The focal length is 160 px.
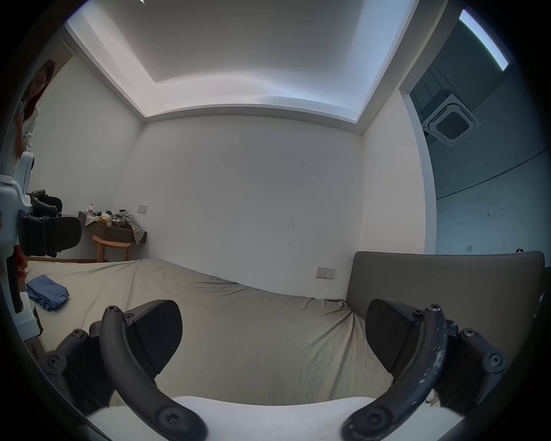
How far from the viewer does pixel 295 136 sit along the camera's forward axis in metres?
1.641

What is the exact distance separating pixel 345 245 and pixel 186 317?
4.586 ft

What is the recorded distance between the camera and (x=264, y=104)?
1.554 meters

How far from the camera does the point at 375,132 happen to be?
4.275ft

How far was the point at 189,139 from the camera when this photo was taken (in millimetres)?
1690

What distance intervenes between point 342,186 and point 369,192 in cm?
28.0

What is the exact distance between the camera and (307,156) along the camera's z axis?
1.602 metres

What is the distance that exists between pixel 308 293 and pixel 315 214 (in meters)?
0.745

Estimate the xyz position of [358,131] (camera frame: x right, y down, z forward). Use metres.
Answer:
(0.990, -1.069, 1.605)

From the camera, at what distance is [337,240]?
1.472 m

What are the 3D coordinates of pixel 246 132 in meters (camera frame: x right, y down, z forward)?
(-0.333, -1.008, 1.668)

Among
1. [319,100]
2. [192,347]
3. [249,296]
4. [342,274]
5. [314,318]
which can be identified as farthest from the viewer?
[319,100]

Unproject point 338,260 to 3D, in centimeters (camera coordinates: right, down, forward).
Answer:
(59.8, 37.2, 144.4)

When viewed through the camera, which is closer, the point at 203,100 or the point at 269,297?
the point at 269,297

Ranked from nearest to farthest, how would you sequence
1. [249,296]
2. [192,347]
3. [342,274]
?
[192,347]
[249,296]
[342,274]

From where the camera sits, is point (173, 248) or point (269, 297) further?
point (173, 248)

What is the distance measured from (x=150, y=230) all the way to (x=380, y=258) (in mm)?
2269

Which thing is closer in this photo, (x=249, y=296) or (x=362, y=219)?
(x=249, y=296)

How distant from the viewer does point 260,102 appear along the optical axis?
5.425 feet

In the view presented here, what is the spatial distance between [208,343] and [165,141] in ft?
7.652

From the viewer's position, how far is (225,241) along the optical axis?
4.930 ft

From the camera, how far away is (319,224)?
1499 mm

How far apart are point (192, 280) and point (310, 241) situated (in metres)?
1.098
